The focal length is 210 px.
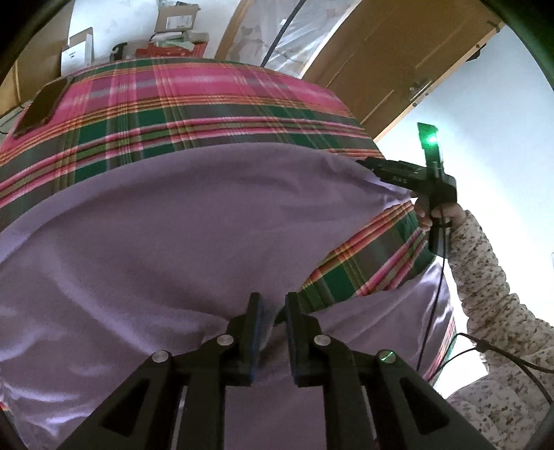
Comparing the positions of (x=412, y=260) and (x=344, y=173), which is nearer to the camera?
(x=344, y=173)

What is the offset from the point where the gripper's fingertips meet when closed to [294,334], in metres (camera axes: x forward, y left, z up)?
(-0.047, -0.009, -0.004)

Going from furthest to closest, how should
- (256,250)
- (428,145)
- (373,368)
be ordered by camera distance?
(428,145)
(256,250)
(373,368)

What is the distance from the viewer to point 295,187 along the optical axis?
218 millimetres

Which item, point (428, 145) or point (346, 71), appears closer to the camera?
point (428, 145)

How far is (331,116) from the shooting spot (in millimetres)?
392

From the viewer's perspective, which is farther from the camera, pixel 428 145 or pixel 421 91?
pixel 421 91

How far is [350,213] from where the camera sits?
10.06 inches

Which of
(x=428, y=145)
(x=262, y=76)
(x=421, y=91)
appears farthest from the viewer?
(x=421, y=91)

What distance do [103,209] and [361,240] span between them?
11.11 inches

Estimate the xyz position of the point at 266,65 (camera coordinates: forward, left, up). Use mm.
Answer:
(1275, 64, 1435)

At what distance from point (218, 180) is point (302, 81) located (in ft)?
1.509

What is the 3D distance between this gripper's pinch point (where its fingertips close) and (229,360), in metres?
0.063

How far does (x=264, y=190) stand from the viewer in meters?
0.199

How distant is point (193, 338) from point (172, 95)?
0.986ft

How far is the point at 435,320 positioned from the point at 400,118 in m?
0.999

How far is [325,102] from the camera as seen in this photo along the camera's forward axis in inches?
16.49

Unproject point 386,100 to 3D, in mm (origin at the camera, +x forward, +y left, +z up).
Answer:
(822, -593, 757)

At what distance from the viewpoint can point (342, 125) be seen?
393 millimetres

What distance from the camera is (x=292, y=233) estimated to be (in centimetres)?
19.5

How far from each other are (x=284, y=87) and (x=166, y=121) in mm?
293

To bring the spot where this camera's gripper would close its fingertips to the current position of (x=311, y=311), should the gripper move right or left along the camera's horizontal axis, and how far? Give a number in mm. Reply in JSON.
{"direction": "right", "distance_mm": 34}

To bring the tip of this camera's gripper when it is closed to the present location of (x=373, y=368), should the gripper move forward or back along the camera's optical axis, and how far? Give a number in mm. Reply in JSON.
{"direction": "back", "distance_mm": 66}

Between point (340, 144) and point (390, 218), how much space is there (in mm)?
160

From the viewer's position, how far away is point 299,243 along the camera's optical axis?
0.194m

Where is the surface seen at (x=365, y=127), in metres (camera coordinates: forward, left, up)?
(0.987, -0.508, 0.647)

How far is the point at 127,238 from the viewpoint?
0.431ft
